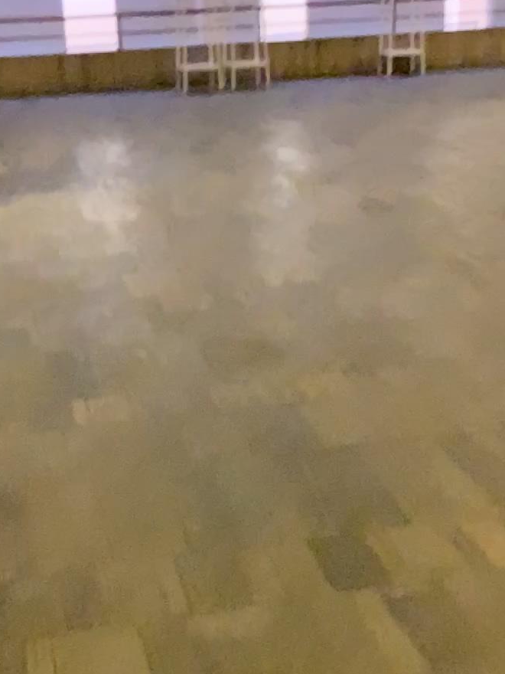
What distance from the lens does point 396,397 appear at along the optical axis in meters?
4.21

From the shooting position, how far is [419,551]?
309 cm

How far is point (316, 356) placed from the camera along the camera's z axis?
467cm

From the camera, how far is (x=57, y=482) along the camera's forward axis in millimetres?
3612

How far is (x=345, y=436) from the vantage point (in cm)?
387

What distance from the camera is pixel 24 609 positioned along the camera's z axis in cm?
288
